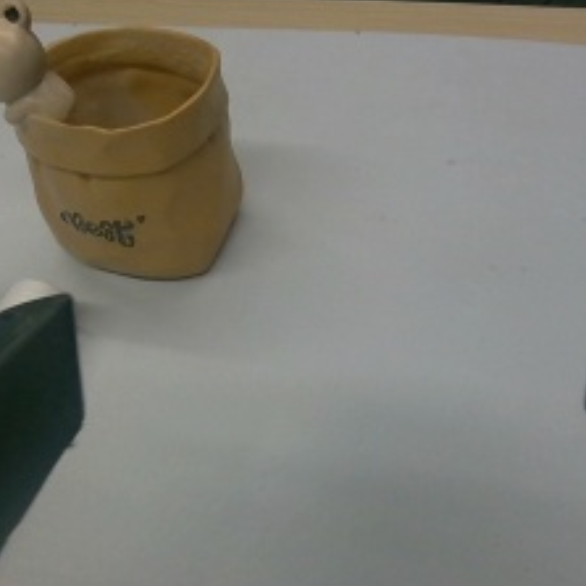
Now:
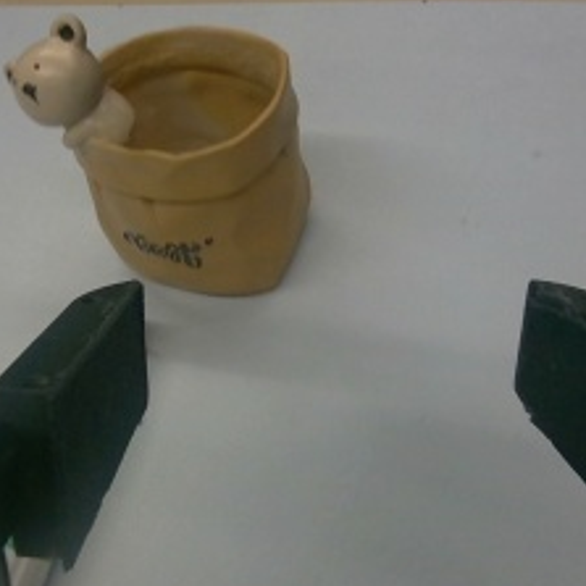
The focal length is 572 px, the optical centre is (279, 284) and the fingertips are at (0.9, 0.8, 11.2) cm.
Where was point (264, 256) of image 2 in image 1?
[194, 237]
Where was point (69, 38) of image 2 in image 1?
[14, 19]
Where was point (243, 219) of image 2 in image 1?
[174, 197]
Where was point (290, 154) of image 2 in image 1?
[220, 142]
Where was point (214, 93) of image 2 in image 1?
[152, 91]
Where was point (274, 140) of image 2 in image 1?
[204, 125]
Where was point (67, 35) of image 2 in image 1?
[12, 16]
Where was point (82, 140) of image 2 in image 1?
[23, 116]
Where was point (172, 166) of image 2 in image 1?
[106, 140]
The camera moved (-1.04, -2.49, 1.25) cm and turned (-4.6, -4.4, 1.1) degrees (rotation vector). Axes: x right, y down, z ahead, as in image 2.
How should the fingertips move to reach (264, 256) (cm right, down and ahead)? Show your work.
In image 1: (194, 237)
Lens distortion: small
Corrected for the turn = (194, 237) rotated by (4.6, 4.4, -1.1) degrees = (237, 192)
Disparity in y = 192 - 256 = -64 px
Pixels from centre = 192 - 284 = -92 px
Depth = (focal length × move down - pixels from centre × move ahead) / disparity = (572 × (-2.49) - (-92) × 1.25) / (-64) = (-1424.28 - (-115)) / (-64) = -1309.28 / (-64) = 20.5 cm
Right of the camera = (x - centre x) × depth / focal length = (264 - 279) × 20.5 / 572 = -0.5 cm
Down from the camera = (y - centre y) × depth / focal length = (256 - 284) × 20.5 / 572 = -1.0 cm
Offset = (right, down, depth) - fingertips = (-0.5, -1.0, 20.5) - (0.9, 0.8, 11.2) = (-1.4, -1.8, 9.3) cm
Is that point where the fingertips would close? no
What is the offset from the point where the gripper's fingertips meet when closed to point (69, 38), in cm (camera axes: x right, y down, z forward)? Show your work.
In image 1: (14, 19)
Lens distortion: small
Corrected for the turn = (14, 19) rotated by (4.6, 4.4, -1.1) degrees = (51, -24)
Disparity in y = -24 - 38 = -62 px
Pixels from centre = -24 - 284 = -308 px
Depth = (focal length × move down - pixels from centre × move ahead) / disparity = (572 × (-2.49) - (-308) × 1.25) / (-62) = (-1424.28 - (-385)) / (-62) = -1039.28 / (-62) = 16.8 cm
Right of the camera = (x - centre x) × depth / focal length = (69 - 279) × 16.8 / 572 = -6.2 cm
Down from the camera = (y - centre y) × depth / focal length = (38 - 284) × 16.8 / 572 = -7.2 cm
Offset = (right, down, depth) - fingertips = (-6.2, -7.2, 16.8) - (0.9, 0.8, 11.2) = (-7.1, -8.0, 5.6) cm
Is that point where the fingertips would close? no
